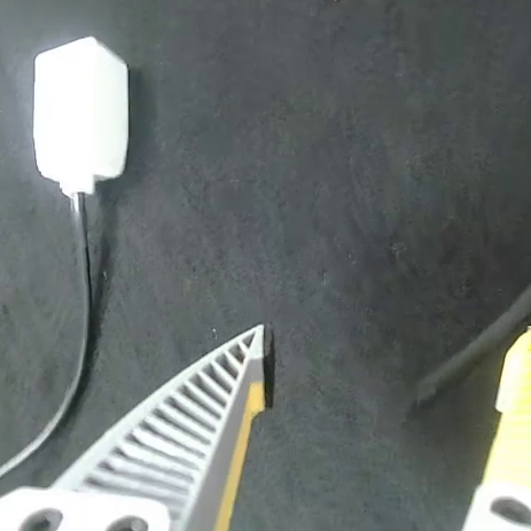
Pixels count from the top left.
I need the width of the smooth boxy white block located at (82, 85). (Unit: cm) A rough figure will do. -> 4 centimeters
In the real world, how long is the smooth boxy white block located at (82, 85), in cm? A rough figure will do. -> 7 centimeters
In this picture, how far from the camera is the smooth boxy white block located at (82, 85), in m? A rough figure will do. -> 0.24 meters
